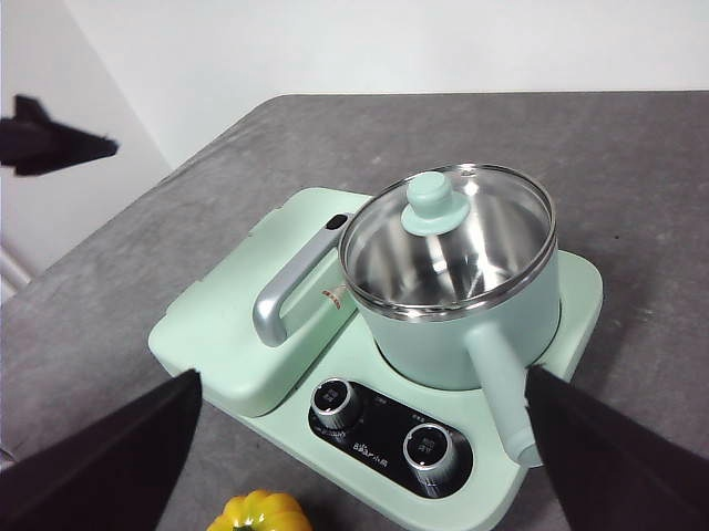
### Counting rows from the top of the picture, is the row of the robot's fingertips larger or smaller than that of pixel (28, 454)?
smaller

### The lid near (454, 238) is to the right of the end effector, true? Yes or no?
yes

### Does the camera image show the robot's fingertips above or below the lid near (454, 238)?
below

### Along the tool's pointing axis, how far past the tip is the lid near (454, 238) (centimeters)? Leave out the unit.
23.0

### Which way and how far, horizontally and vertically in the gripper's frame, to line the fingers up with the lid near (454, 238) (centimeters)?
right 6.4 / down 3.8

